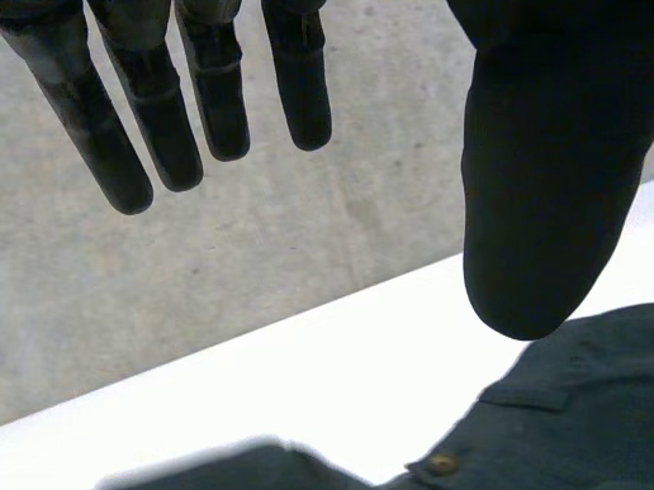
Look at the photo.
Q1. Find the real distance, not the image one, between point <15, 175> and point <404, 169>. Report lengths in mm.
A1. 490 mm

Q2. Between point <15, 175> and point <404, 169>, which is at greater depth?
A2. Point <404, 169>

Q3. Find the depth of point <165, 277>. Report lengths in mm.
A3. 613 mm

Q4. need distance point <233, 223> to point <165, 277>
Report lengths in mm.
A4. 110 mm

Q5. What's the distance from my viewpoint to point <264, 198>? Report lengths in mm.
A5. 647 mm

